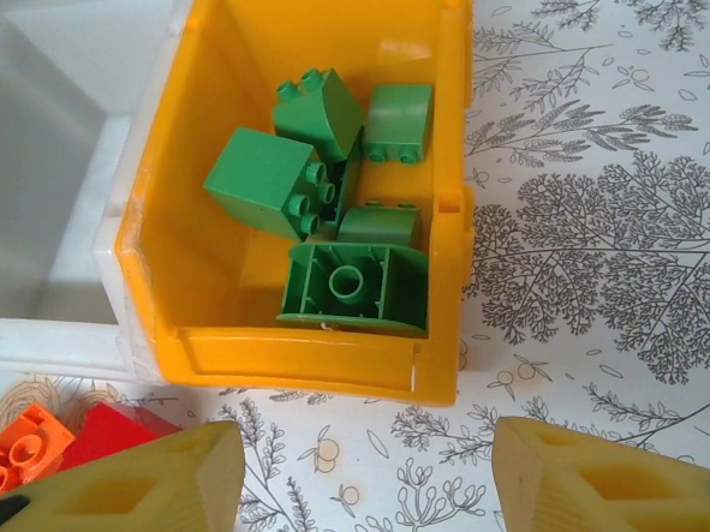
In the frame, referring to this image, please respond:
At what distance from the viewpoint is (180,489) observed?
0.215ft

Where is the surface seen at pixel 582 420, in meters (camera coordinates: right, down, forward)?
(0.091, 0.062, 0.185)

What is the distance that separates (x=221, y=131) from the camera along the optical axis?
215 mm

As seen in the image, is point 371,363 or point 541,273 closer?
point 371,363

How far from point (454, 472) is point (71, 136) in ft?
0.92

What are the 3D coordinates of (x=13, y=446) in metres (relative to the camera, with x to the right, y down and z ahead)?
(-0.153, 0.081, 0.211)

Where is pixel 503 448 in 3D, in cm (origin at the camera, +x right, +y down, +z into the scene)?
(2.8, 3.4, 8.8)

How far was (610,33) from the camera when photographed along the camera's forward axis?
25.0 cm

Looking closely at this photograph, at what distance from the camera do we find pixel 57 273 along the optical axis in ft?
0.88

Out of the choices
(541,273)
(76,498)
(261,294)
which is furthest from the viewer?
(261,294)

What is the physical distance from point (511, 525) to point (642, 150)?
0.666ft

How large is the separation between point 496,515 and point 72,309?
234mm

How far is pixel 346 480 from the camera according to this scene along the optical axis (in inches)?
7.71

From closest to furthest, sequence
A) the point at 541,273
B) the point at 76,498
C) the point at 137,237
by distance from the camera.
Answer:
the point at 76,498, the point at 137,237, the point at 541,273

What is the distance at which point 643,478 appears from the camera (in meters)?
0.07

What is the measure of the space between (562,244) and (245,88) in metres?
0.17

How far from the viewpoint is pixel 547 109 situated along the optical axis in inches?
9.49

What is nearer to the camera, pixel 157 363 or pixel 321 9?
pixel 157 363

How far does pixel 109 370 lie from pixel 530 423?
180mm

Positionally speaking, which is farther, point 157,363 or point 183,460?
point 157,363

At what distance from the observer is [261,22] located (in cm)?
22.1

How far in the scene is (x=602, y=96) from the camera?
0.778 ft

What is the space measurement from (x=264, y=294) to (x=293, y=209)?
2.44 inches
